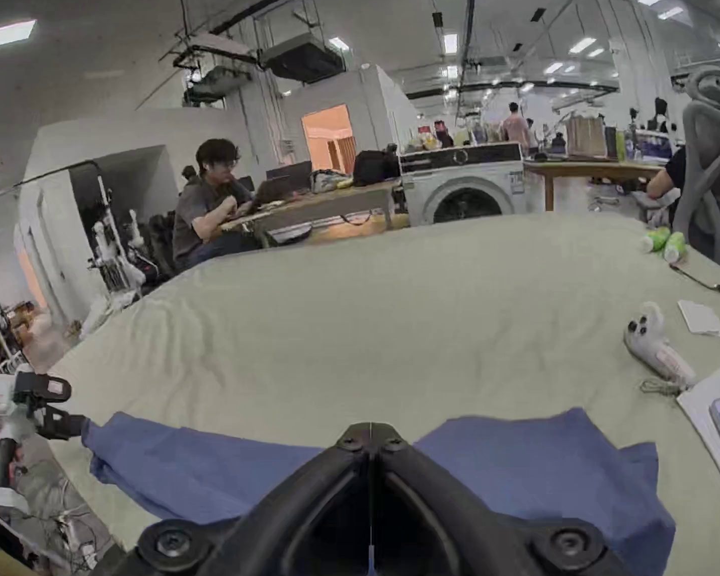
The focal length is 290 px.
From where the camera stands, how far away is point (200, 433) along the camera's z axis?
0.289 meters

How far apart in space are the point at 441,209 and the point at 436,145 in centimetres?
35.9

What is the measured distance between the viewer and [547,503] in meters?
0.148

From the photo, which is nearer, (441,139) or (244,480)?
(244,480)

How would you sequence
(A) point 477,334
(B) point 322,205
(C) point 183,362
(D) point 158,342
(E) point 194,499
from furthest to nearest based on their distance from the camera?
(B) point 322,205 → (D) point 158,342 → (C) point 183,362 → (A) point 477,334 → (E) point 194,499

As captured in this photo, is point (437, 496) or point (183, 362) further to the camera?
point (183, 362)

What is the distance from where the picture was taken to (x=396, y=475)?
73 mm

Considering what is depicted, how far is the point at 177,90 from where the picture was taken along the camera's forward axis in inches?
170.24

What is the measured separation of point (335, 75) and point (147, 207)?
479.9 centimetres

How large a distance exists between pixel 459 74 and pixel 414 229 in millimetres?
7790

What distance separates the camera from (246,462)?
247 millimetres

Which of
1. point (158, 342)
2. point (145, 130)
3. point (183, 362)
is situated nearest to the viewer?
point (183, 362)

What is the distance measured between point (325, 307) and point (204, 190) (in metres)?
1.368

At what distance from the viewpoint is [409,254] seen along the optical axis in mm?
768

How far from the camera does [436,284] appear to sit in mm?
556

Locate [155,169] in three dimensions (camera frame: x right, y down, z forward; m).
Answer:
(-3.793, -2.231, 4.166)

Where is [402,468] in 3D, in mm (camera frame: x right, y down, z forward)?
(13, 55, 75)

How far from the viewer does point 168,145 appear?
4.014 meters

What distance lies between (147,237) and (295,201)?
4407 millimetres

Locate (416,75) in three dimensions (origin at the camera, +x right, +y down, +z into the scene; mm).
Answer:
(1459, -5703, 6200)

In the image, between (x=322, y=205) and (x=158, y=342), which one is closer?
(x=158, y=342)

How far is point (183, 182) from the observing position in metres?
4.378

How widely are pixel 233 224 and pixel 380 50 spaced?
7361 mm
